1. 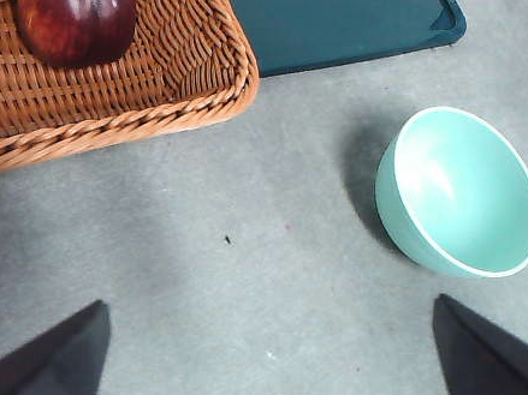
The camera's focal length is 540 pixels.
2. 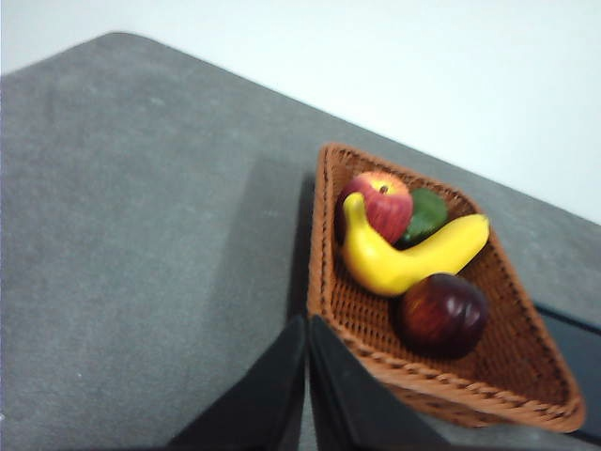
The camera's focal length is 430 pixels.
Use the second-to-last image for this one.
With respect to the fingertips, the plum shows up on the left side of the frame.
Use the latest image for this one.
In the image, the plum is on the right.
